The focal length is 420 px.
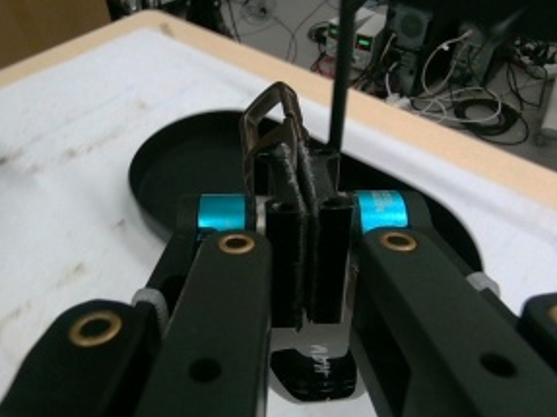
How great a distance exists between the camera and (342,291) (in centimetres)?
9.3

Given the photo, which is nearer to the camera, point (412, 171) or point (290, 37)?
point (412, 171)

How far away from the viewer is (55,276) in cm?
31.2

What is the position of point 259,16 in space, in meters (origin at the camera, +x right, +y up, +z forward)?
(-0.103, 1.005, 2.179)

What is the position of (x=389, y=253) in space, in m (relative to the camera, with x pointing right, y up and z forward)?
(0.019, -0.008, 0.073)

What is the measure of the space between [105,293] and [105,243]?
48 mm

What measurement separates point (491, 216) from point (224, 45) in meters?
0.411

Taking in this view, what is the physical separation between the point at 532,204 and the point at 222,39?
1.454 ft

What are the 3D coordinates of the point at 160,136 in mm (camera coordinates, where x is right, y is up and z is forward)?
(-111, 67, 388)

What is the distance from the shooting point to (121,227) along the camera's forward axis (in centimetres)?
34.4

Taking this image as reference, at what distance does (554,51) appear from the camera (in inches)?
67.52

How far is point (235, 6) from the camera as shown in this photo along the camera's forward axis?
7.454ft

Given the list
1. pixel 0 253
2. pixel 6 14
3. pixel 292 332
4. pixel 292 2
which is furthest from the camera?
pixel 292 2

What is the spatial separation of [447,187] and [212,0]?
1.316m

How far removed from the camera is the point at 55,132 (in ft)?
1.427

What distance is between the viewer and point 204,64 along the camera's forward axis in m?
0.529

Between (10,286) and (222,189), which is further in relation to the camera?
(222,189)

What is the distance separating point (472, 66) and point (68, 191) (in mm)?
1586

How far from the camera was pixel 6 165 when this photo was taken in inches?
15.75

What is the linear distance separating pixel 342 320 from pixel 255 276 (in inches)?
1.45

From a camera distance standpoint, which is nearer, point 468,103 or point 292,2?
point 468,103

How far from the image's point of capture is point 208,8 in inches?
56.82

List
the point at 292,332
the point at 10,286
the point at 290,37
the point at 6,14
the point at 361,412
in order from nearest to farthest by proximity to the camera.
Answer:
the point at 292,332, the point at 361,412, the point at 10,286, the point at 6,14, the point at 290,37
